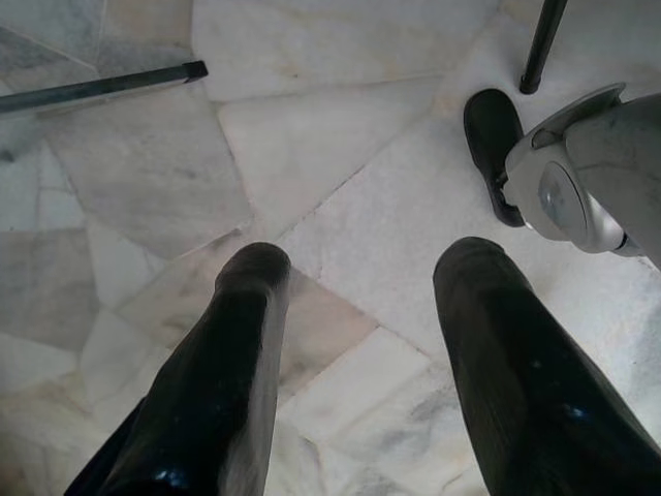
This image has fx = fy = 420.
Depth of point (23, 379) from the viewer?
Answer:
about 92.5 centimetres
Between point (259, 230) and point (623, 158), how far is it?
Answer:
about 52.9 centimetres
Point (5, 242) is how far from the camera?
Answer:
about 78.5 centimetres
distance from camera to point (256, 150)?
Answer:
about 62.0 centimetres
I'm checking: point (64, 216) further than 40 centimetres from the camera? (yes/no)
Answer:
yes
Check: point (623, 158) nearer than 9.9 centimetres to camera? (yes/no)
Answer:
no
